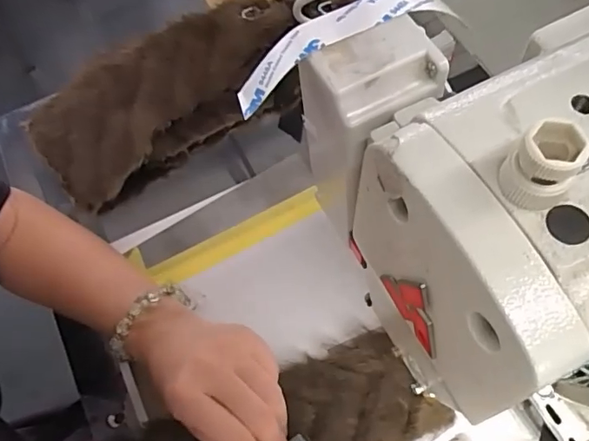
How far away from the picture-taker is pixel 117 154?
0.445 m

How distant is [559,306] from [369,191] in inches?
3.02

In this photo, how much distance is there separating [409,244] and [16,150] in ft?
1.578

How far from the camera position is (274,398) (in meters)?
0.299

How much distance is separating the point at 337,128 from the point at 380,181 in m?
0.035

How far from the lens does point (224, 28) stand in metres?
0.486

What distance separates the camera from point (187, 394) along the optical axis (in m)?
0.288

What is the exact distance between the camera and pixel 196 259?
0.432 m

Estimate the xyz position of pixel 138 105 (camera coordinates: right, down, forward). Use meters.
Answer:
(-0.138, -0.102, 0.453)

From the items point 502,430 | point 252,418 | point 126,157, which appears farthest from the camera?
point 126,157

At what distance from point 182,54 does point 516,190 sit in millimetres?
401

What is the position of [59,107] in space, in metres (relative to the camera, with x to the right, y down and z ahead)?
(-0.212, -0.102, 0.466)

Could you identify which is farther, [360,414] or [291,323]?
[291,323]

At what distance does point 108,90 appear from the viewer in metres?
0.465

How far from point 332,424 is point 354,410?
19 mm

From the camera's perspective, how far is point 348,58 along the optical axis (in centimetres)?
18.8

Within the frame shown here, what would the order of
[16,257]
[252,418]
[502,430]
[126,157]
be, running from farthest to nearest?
1. [126,157]
2. [16,257]
3. [502,430]
4. [252,418]

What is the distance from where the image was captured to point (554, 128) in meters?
0.131

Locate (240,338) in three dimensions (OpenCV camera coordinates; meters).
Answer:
(-0.035, 0.076, 0.317)

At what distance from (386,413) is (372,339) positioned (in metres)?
0.054

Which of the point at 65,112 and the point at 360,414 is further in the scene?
the point at 65,112

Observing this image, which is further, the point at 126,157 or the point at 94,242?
the point at 126,157

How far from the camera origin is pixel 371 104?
184mm
